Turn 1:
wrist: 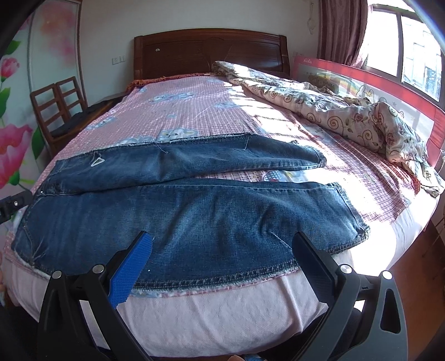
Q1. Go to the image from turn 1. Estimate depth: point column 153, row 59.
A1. 137cm.

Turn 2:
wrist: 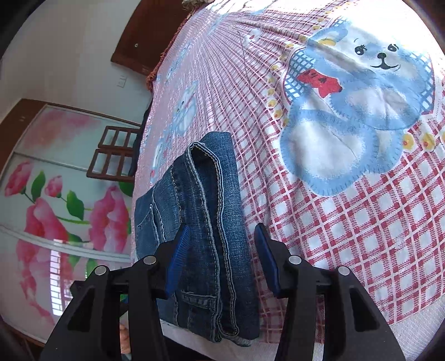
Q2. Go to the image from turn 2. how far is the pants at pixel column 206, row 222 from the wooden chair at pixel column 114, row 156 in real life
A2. 166cm.

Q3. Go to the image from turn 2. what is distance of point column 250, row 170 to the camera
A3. 14cm.

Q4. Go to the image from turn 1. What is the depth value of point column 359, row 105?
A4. 75cm.

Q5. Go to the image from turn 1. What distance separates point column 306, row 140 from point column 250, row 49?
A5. 176cm.

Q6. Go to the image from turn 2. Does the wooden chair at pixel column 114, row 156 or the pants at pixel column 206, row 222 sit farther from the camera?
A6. The wooden chair.

